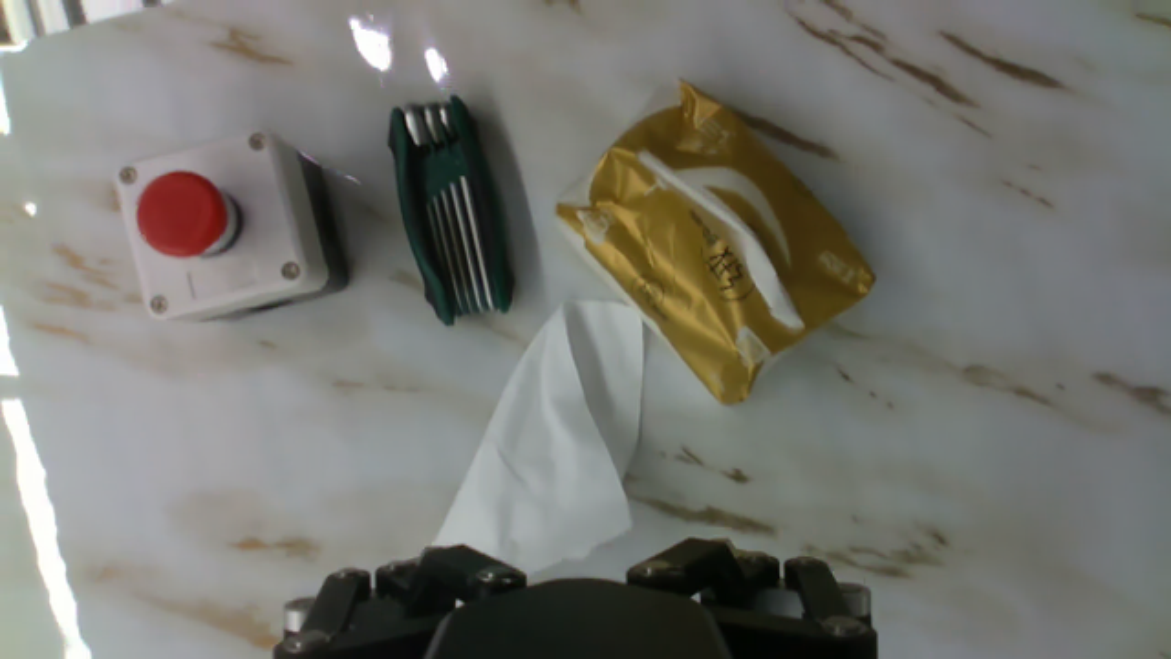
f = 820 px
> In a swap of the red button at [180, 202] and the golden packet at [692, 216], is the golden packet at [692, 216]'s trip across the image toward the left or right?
left
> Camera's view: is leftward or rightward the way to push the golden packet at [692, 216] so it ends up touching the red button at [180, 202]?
leftward
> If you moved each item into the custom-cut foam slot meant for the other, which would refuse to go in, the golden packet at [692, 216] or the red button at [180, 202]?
the golden packet
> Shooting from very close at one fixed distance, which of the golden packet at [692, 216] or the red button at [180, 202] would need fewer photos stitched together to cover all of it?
the red button
